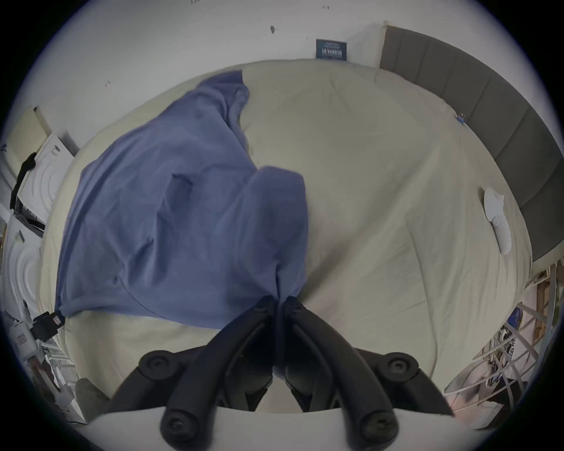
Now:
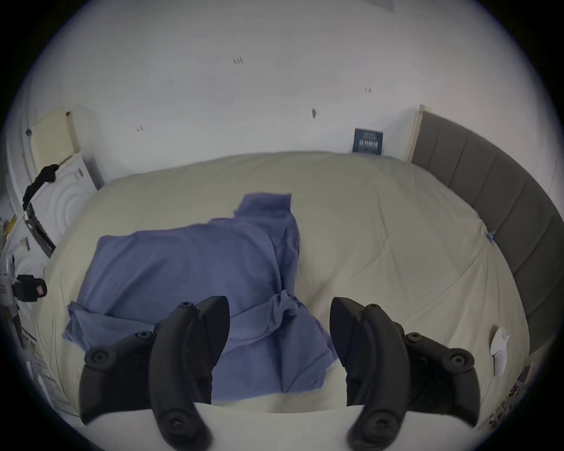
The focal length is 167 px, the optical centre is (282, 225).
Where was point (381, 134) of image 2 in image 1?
[344, 44]
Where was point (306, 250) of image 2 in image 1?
[255, 99]
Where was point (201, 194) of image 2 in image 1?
[168, 102]
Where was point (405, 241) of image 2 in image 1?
[356, 94]
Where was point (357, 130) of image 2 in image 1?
[318, 41]
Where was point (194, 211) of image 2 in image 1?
[161, 111]
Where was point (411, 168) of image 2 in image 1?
[376, 69]
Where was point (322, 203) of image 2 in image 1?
[275, 79]
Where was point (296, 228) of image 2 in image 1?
[247, 90]
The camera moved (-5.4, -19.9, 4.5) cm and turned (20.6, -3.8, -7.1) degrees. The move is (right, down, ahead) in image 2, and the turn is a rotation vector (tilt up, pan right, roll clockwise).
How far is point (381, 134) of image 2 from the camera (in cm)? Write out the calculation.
In image 1: (344, 44)
Lens distortion: too large to triangulate
Estimated depth ~ 71.1 cm
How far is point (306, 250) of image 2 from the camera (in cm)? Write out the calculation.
In image 1: (255, 99)
Lens distortion: too large to triangulate
Estimated depth ~ 31.4 cm
